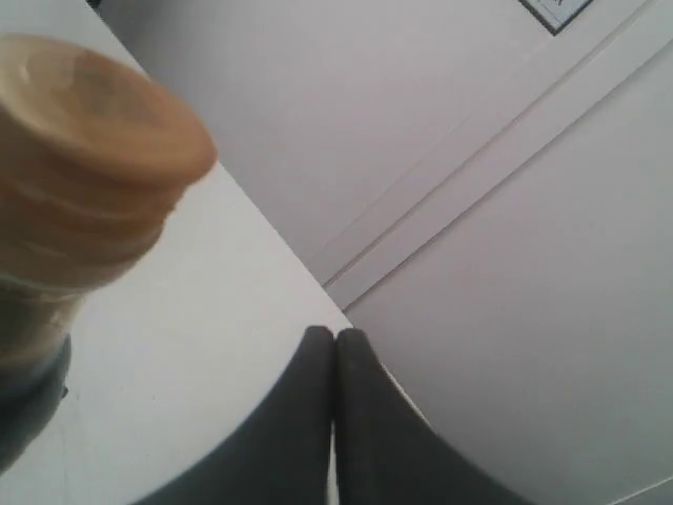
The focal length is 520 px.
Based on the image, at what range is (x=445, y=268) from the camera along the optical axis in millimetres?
980

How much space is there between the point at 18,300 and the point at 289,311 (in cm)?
41.3

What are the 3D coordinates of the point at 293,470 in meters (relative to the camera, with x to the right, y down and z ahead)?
(-0.005, 0.030, 0.065)

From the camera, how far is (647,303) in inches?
33.21

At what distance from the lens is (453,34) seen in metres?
0.898

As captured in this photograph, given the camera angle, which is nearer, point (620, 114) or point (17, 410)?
point (17, 410)

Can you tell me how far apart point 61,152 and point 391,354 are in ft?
3.366

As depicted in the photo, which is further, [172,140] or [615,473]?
[615,473]

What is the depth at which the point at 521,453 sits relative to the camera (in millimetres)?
974

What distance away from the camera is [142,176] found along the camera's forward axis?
8.8 centimetres

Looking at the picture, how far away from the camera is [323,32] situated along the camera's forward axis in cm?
99.4

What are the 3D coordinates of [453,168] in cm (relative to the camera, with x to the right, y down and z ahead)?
(21.4, -11.0, 94.0)

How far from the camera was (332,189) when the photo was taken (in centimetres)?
105.1

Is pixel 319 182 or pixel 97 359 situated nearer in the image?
pixel 97 359

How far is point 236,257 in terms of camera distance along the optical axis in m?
0.504

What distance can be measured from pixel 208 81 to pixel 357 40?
35.2cm

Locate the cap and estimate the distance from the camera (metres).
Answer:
(89,158), 0.082 metres

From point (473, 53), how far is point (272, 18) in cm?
40.3
